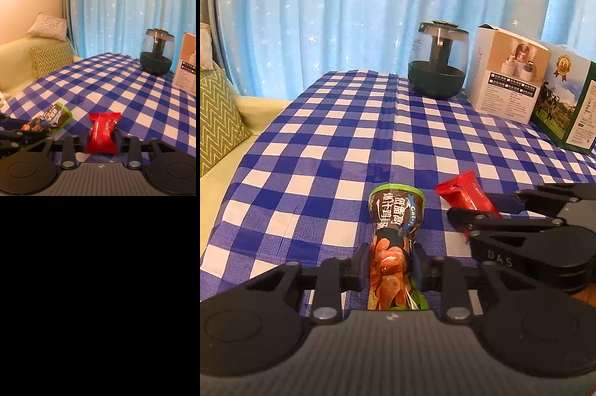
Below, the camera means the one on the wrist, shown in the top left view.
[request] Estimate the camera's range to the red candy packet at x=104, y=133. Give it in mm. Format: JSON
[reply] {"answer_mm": 127}
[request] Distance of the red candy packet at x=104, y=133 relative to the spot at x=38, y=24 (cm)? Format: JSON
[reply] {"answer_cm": 127.6}
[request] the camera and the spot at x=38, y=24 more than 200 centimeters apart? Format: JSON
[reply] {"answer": false}
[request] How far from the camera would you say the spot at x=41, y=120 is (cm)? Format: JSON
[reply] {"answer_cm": 14.6}
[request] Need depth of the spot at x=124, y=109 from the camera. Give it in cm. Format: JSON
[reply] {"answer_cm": 21.4}
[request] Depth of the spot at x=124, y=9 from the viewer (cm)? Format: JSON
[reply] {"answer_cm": 58.6}
